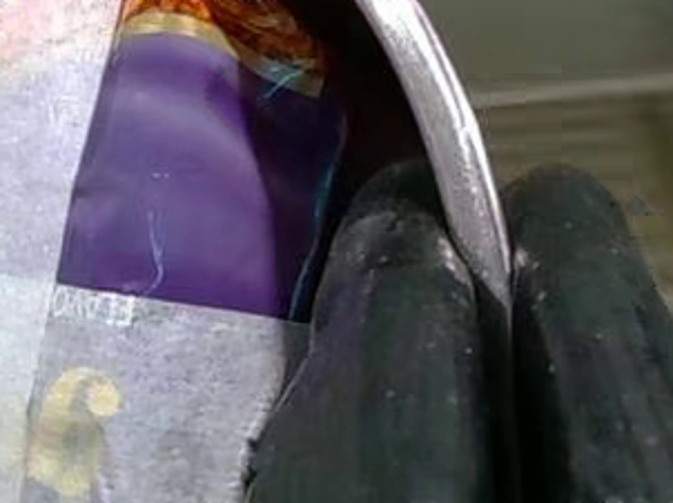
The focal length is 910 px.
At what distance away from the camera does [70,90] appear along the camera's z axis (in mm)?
112

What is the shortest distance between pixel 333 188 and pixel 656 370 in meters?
0.058

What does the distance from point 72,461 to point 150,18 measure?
2.07 inches

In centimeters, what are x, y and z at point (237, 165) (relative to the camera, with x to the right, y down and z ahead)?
(-1.2, -1.0, 11.0)

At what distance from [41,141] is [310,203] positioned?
0.033 metres

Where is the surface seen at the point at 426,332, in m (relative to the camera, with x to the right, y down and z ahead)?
(0.007, 0.006, 0.065)

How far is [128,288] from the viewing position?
0.107m

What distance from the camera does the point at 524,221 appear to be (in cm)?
8.4

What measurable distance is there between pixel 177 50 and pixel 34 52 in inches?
0.76

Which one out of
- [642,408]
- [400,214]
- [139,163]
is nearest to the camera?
[642,408]

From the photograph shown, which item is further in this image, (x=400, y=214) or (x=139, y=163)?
(x=139, y=163)

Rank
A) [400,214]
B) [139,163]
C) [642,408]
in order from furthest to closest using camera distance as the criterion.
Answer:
[139,163] → [400,214] → [642,408]

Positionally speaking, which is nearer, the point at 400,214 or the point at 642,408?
the point at 642,408

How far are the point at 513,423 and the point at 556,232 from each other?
0.019 metres

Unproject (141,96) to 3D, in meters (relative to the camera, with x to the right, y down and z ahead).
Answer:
(-0.023, -0.019, 0.110)

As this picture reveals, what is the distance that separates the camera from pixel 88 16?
4.48 inches

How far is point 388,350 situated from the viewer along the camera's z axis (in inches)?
2.53

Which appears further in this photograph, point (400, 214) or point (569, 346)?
point (400, 214)

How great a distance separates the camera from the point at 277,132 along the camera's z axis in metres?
0.113

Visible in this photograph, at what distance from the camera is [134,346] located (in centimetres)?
10.7

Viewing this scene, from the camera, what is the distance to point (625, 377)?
0.200 ft

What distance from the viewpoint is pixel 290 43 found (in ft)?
0.377

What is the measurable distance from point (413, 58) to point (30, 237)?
0.167ft
